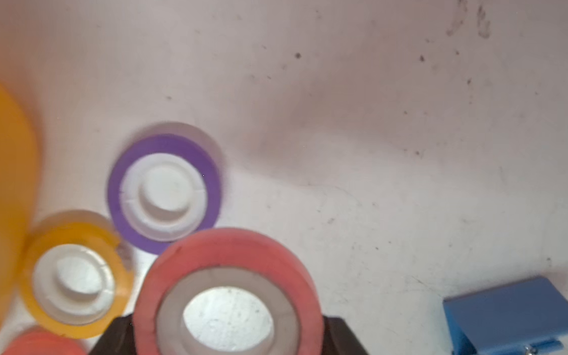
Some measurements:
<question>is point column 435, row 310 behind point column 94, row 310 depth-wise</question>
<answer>Yep.</answer>
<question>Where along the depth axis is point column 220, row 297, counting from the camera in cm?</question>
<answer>16.8</answer>
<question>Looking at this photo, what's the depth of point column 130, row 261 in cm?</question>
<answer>15.7</answer>
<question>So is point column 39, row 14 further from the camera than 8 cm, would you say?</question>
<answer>Yep.</answer>
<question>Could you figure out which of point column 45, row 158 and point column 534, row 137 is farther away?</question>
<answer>point column 534, row 137</answer>
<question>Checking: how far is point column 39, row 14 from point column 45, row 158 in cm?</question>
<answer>5.8</answer>
